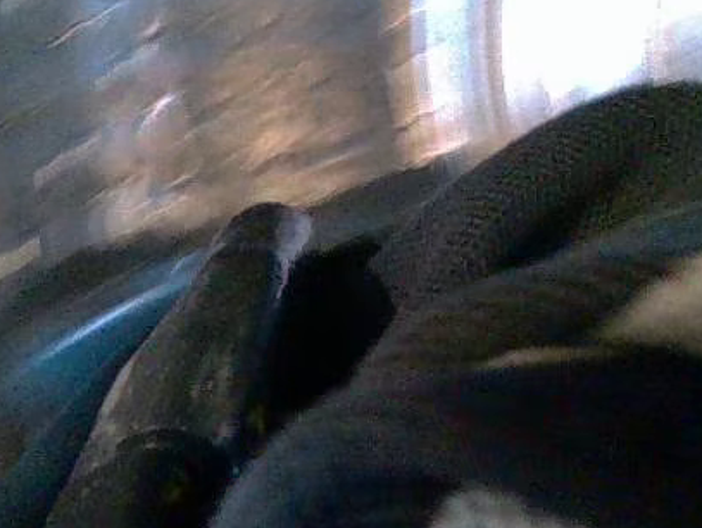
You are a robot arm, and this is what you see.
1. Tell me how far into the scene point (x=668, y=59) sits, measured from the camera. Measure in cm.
38.0 centimeters
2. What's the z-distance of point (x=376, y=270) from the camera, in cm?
8.2 centimeters
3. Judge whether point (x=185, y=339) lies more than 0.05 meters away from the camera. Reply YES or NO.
YES
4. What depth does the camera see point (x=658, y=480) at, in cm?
5.6 centimeters
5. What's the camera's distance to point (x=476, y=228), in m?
0.076 meters
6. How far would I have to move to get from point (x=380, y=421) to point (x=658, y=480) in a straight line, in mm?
23 millimeters
